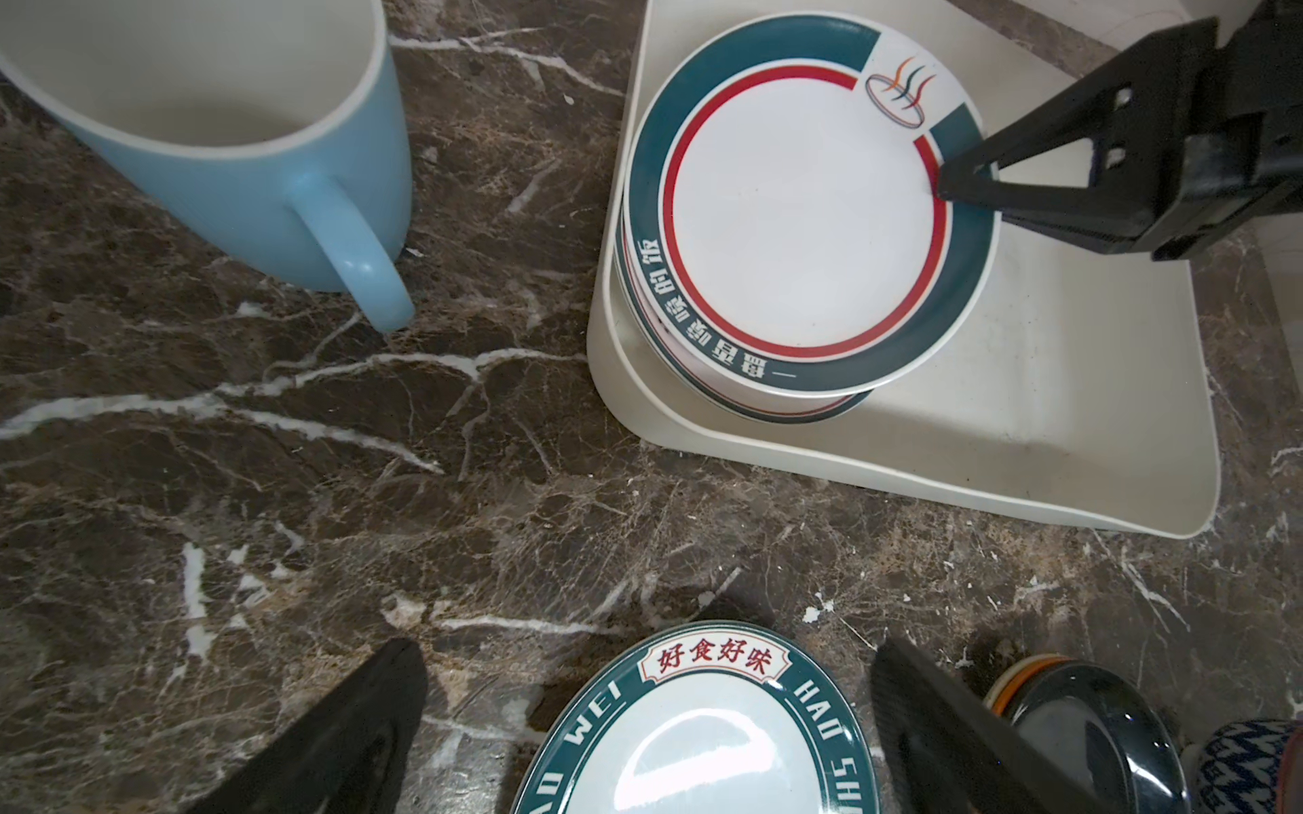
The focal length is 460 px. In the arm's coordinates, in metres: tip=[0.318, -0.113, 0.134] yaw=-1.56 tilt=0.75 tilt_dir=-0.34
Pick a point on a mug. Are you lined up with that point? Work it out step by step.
Mug: pixel (233, 162)
Where the gripper would land if lowered vertically: (557, 587)
Error right in the picture ≈ -0.096 m
Error up in the picture ≈ 0.107 m
Picture right, in the arm's axes = (cos(yaw), sin(yaw)) = (cos(-1.56), sin(-1.56)) = (0.011, -1.000)
Picture up, in the arm's axes = (-sin(yaw), cos(yaw)) = (1.000, 0.011)
Move = error right × picture right + error up × picture up = -0.096 × (0.011, -1.000) + 0.107 × (1.000, 0.011) = (0.106, 0.097) m
Goal = tip + move = (0.318, -0.113) + (0.106, 0.097) = (0.424, -0.016) m
Length of the move = √(0.106² + 0.097²) = 0.144 m
Lined up (within 0.02 m)? 0.144 ≥ 0.02, so no
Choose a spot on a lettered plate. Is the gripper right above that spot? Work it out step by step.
Lettered plate: pixel (706, 747)
Where the gripper would land if lowered vertically: (557, 587)
Error right in the picture ≈ 0.073 m
Error up in the picture ≈ -0.071 m
Picture right, in the arm's axes = (cos(yaw), sin(yaw)) = (cos(-1.56), sin(-1.56)) = (0.011, -1.000)
Picture up, in the arm's axes = (-sin(yaw), cos(yaw)) = (1.000, 0.011)
Move = error right × picture right + error up × picture up = 0.073 × (0.011, -1.000) + (-0.071) × (1.000, 0.011) = (-0.070, -0.074) m
Goal = tip + move = (0.318, -0.113) + (-0.070, -0.074) = (0.248, -0.187) m
Length of the move = √((-0.070)² + (-0.074)²) = 0.102 m
Lined up (within 0.02 m)? 0.102 ≥ 0.02, so no
